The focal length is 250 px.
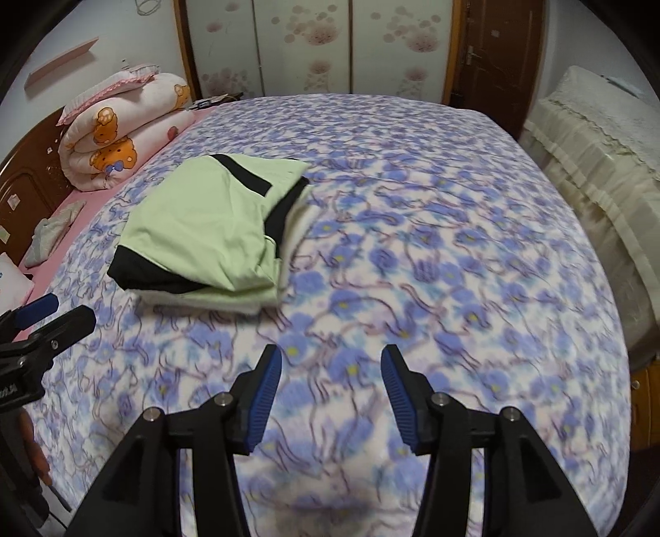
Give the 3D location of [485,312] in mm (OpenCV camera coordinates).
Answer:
(232, 42, 328)

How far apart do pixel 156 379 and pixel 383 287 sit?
360 mm

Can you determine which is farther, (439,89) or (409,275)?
(439,89)

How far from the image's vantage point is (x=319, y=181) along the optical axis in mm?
514

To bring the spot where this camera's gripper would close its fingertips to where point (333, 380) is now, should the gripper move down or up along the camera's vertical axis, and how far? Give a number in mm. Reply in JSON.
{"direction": "down", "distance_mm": 78}

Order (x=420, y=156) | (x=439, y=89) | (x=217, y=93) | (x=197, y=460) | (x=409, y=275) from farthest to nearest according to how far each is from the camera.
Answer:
(x=217, y=93), (x=439, y=89), (x=420, y=156), (x=409, y=275), (x=197, y=460)

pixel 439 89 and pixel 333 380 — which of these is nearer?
pixel 333 380

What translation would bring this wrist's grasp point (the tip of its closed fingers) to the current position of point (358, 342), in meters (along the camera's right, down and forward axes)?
(0.034, 0.038, 0.186)

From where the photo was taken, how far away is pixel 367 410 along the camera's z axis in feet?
0.87

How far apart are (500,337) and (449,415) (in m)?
0.31

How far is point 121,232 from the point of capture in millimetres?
473

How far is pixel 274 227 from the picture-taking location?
31.1 cm

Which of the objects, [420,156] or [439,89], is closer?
[420,156]

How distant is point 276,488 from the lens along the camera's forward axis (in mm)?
210

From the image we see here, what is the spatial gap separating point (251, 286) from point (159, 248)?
0.488 ft

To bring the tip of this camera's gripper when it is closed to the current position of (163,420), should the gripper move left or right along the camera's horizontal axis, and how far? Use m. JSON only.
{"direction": "left", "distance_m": 0.055}

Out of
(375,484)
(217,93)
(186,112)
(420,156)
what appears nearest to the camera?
(375,484)

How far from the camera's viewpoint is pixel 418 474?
0.22 m

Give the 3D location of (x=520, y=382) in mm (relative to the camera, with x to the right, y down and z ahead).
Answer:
(265, 137, 260)

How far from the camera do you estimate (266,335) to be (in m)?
0.32

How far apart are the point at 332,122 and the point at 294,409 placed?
876 mm

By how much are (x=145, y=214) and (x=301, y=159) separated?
1.333ft

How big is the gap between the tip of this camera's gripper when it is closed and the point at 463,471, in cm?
9.1

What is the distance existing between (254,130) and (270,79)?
4.170 ft

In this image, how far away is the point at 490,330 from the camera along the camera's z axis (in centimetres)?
30.9

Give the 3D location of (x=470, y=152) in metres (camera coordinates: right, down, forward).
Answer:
(0.433, -0.409, 0.623)

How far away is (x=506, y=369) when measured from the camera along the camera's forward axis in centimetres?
27.4
